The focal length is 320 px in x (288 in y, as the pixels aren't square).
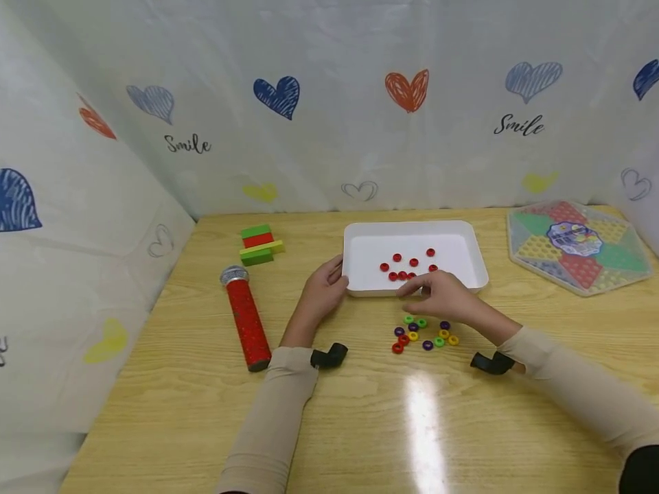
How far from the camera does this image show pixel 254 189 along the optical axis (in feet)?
2.36

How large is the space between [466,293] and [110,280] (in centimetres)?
54.7

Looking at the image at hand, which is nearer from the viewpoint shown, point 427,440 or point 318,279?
point 427,440

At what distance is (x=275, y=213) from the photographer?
801mm

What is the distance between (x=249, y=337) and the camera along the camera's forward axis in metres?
0.54

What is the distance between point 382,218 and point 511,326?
41.1 cm

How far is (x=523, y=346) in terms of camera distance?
1.241 ft

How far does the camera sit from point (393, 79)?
1.602 ft

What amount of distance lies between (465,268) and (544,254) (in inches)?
6.74

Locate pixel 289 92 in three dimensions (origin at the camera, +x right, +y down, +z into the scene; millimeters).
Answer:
(-63, -273, 519)

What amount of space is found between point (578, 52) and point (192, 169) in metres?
0.70

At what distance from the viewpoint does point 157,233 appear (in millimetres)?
661

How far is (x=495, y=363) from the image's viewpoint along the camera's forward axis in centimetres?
43.7

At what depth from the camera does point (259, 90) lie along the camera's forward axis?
1.753ft

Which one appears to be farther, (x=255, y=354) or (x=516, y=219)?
(x=516, y=219)

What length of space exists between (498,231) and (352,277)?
1.172ft

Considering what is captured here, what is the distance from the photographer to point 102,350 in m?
0.53

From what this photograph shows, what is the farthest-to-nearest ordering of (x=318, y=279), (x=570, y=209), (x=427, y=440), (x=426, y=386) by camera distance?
(x=570, y=209), (x=318, y=279), (x=426, y=386), (x=427, y=440)

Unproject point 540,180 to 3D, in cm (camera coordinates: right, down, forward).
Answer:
(46.8, -16.5, 66.0)

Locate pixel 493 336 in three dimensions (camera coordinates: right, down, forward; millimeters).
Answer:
(222, 135, 409)

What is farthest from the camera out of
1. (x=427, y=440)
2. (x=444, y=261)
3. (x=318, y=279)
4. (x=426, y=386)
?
(x=444, y=261)

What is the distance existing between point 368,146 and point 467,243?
29.1 centimetres

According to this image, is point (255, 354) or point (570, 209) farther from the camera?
point (570, 209)
